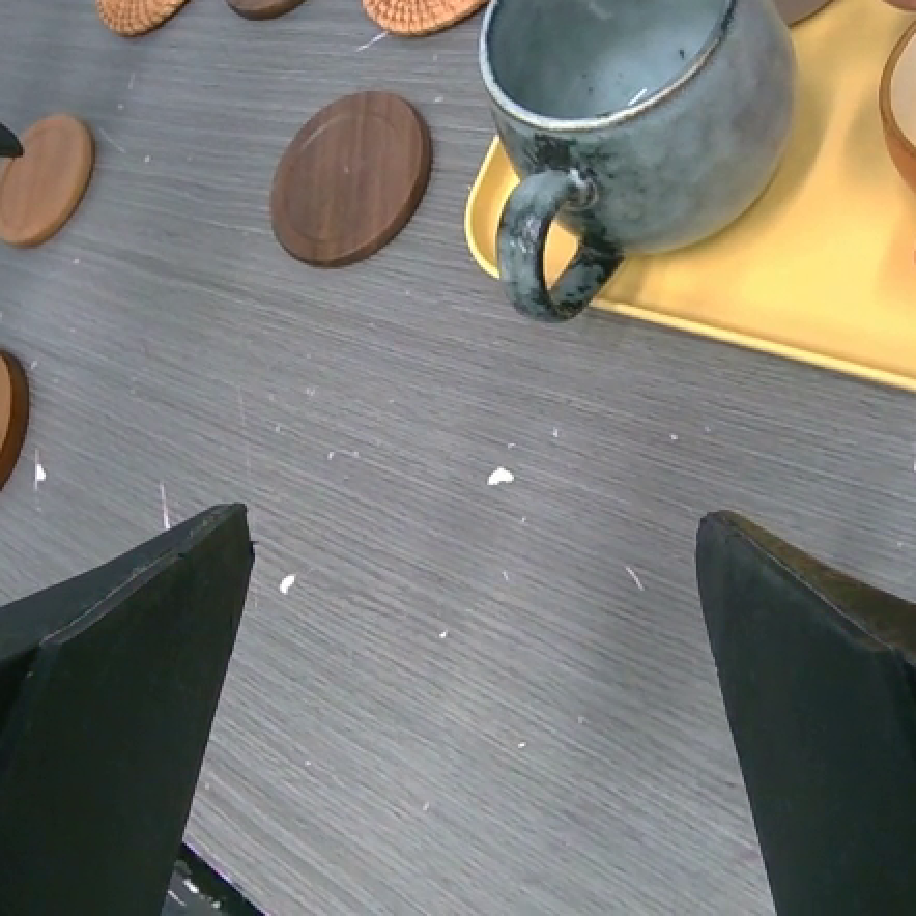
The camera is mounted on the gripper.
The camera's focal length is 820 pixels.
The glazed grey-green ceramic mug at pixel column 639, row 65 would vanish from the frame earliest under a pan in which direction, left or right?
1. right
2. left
2
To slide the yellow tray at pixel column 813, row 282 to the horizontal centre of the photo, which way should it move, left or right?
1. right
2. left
2
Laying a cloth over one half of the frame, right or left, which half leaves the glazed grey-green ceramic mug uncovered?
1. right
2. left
2
